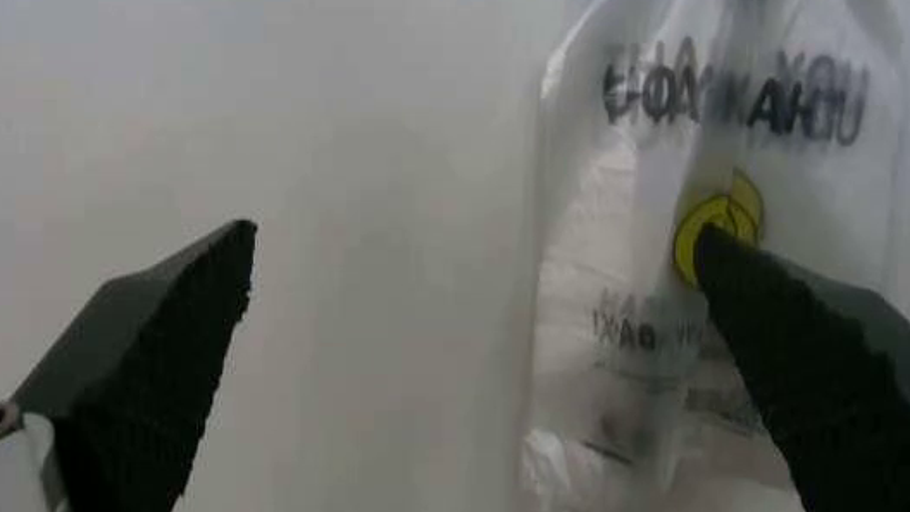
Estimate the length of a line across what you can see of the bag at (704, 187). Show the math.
Real span ≈ 28.3 cm
Opposite edges: (541, 179), (892, 197)
Apparent span = sqrt((892 - 541)^2 + (197 - 179)^2) = 351 px
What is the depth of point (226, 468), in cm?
54.5
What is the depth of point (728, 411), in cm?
50.8
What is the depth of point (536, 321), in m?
0.479
